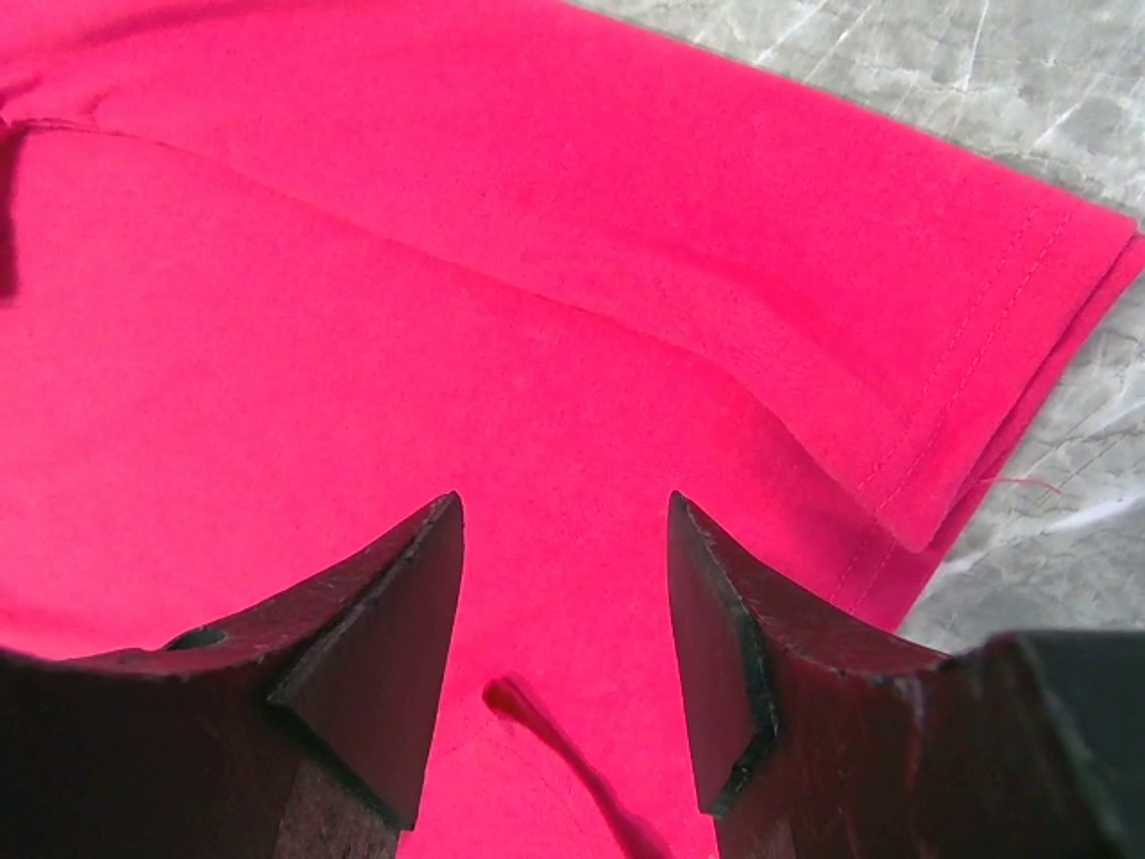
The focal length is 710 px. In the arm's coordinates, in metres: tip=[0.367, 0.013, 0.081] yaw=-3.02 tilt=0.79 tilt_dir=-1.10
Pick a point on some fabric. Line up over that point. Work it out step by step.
Fabric: at (347, 260)
Spot straight below the gripper: (645, 456)
Error right in the picture ≈ -0.103 m
Error up in the picture ≈ 0.061 m
Picture right, in the arm's axes = (cos(yaw), sin(yaw)) = (cos(-3.02), sin(-3.02)) = (-0.993, -0.121)
Picture up, in the arm's axes = (-sin(yaw), cos(yaw)) = (0.121, -0.993)
Move = error right * picture right + error up * picture up = -0.103 * (-0.993, -0.121) + 0.061 * (0.121, -0.993) = (0.110, -0.048) m
Target = tip + move = (0.367, 0.013) + (0.110, -0.048) = (0.477, -0.035) m
Length of the move = sqrt(0.110^2 + (-0.048)^2) = 0.120 m
Lined up already (within 0.02 m)? 0.120 >= 0.02, so no
